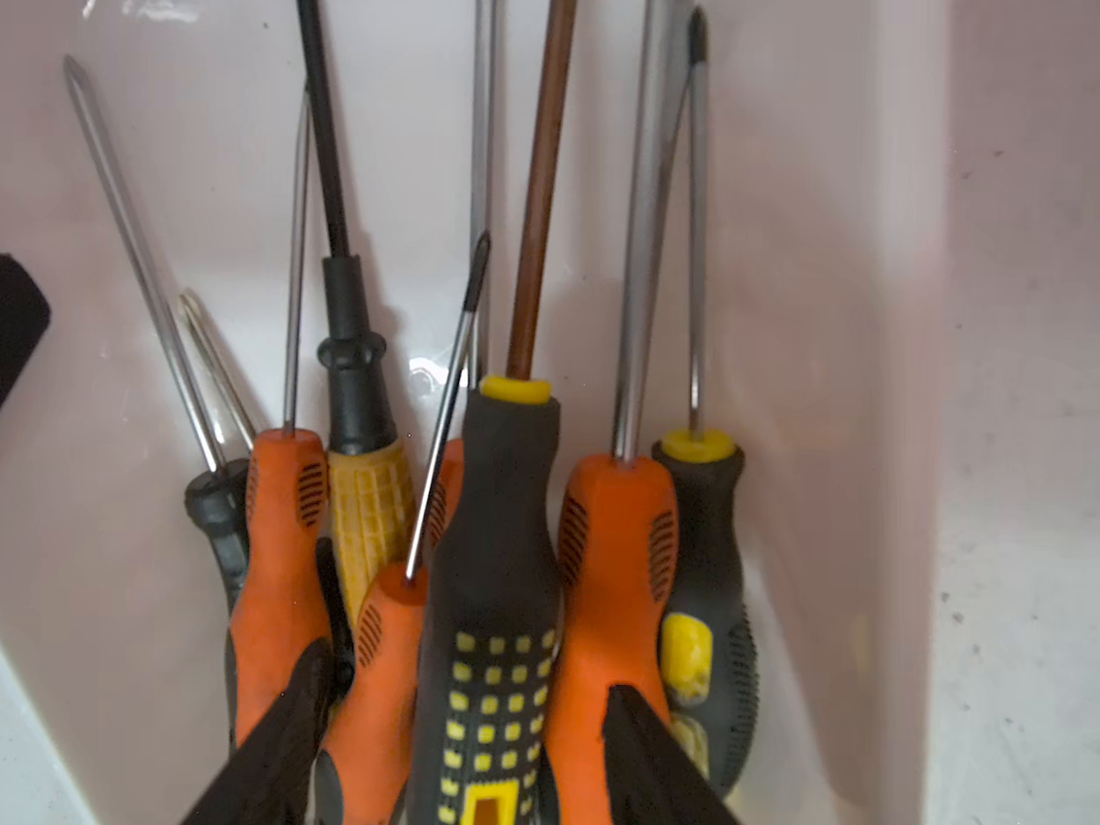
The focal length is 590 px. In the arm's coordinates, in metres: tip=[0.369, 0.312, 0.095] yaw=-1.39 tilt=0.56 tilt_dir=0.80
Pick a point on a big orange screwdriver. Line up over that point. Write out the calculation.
Big orange screwdriver: pixel (360, 765)
Going straight down, the gripper lands at: (498, 682)
Error right in the image ≈ -0.041 m
Error up in the image ≈ -0.035 m
Image right, in the arm's axes = (cos(yaw), sin(yaw)) = (cos(-1.39), sin(-1.39)) = (0.180, -0.984)
Image up, in the arm's axes = (-sin(yaw), cos(yaw)) = (0.984, 0.180)
Move = error right * image right + error up * image up = -0.041 * (0.180, -0.984) + (-0.035) * (0.984, 0.180) = (-0.042, 0.034) m
Target = tip + move = (0.369, 0.312) + (-0.042, 0.034) = (0.327, 0.346) m
Distance to move = sqrt((-0.042)^2 + 0.034^2) = 0.054 m
Lined up before moving (within 0.02 m)? 0.054 >= 0.02, so no
